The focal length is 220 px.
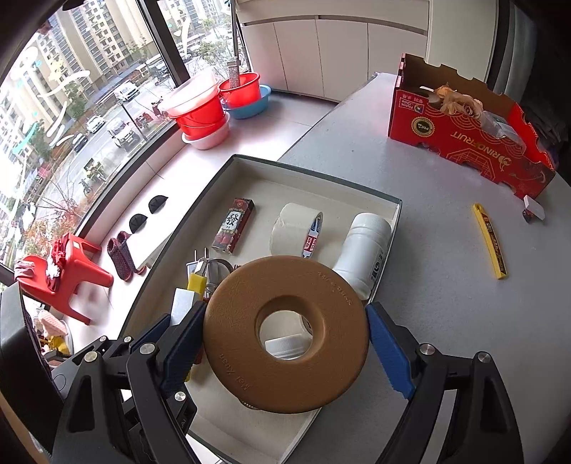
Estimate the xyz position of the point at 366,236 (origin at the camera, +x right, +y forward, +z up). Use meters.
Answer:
(0.065, 0.175, 0.006)

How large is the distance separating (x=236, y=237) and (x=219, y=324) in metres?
0.143

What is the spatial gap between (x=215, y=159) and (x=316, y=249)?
1.134 m

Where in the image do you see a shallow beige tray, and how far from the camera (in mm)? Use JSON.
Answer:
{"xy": [314, 178], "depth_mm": 227}

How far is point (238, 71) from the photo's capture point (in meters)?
1.045

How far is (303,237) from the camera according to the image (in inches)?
6.64

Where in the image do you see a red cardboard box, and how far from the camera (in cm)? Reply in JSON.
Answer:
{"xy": [460, 136], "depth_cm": 20.3}

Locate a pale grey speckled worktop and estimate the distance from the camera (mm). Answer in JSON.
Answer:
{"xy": [421, 228], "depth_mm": 213}

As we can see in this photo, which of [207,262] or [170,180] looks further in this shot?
[170,180]

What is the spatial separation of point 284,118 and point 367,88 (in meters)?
0.978

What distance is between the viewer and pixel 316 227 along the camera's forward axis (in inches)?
8.26

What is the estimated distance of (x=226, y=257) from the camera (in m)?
0.228

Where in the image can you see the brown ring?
[286,334]

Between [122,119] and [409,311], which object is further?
[122,119]

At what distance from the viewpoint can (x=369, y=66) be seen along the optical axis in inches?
31.10

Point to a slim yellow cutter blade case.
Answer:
(490, 241)

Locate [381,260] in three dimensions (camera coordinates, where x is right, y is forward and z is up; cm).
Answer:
(7.8, 17.1, -1.4)

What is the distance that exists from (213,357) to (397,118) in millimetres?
334

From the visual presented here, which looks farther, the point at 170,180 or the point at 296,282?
the point at 170,180

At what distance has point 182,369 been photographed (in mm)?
73

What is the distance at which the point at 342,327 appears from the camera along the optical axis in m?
0.099

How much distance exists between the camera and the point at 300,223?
172 mm
